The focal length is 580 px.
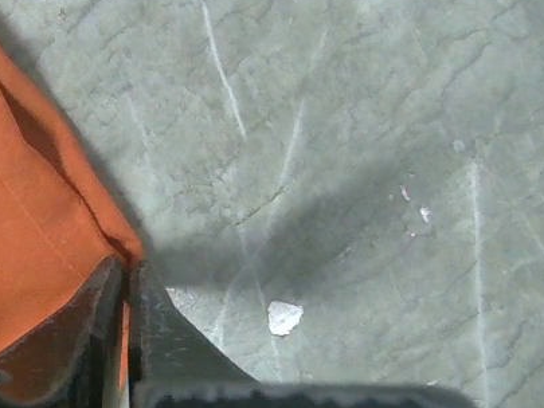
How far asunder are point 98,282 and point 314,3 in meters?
0.075

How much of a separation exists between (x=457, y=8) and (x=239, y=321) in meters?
0.089

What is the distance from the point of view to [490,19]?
0.130m

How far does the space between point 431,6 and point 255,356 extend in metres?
0.096

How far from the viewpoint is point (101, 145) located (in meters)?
0.137

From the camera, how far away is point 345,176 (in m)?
0.142

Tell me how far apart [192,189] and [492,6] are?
0.075 metres

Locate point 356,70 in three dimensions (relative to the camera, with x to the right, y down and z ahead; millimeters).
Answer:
(18, -29, 133)

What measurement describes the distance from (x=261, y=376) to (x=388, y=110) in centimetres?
7.8

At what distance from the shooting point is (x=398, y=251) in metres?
0.149

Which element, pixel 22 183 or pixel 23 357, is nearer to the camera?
pixel 23 357

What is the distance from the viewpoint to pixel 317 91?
134 millimetres

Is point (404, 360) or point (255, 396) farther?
point (404, 360)

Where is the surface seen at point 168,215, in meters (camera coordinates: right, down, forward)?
(-0.026, 0.003, 0.144)

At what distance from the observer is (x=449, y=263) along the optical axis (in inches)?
5.93

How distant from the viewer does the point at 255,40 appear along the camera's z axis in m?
0.130

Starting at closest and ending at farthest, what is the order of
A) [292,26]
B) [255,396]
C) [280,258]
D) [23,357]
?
[255,396] → [23,357] → [292,26] → [280,258]

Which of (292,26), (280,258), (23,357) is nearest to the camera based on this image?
(23,357)

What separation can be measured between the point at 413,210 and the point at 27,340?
0.309 ft

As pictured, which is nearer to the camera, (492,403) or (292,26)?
(292,26)

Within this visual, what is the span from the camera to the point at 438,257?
0.492ft

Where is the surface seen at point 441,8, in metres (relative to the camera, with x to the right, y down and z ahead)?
(0.034, -0.041, 0.129)

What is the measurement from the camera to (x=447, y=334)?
0.158 m
